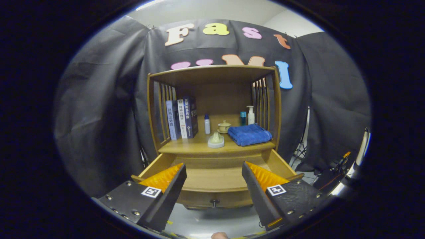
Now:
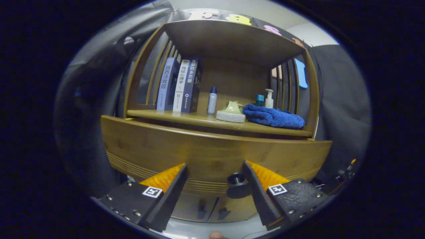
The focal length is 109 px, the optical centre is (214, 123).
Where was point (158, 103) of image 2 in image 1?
[171, 136]
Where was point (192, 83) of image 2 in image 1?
[190, 118]
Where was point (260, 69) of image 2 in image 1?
[242, 85]
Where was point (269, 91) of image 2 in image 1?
[250, 107]
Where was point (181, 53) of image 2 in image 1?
[174, 86]
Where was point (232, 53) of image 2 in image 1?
[214, 80]
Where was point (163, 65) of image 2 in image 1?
[165, 107]
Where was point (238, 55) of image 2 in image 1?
[219, 81]
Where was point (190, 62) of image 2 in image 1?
[183, 101]
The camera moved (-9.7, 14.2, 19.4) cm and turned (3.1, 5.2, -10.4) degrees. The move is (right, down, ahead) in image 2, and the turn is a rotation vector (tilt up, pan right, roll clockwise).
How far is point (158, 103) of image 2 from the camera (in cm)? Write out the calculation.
In image 1: (171, 136)
Lens distortion: too large to triangulate
Depth ≈ 36.0 cm
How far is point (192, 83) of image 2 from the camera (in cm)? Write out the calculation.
In image 1: (190, 118)
Lens distortion: too large to triangulate
Depth ≈ 38.1 cm
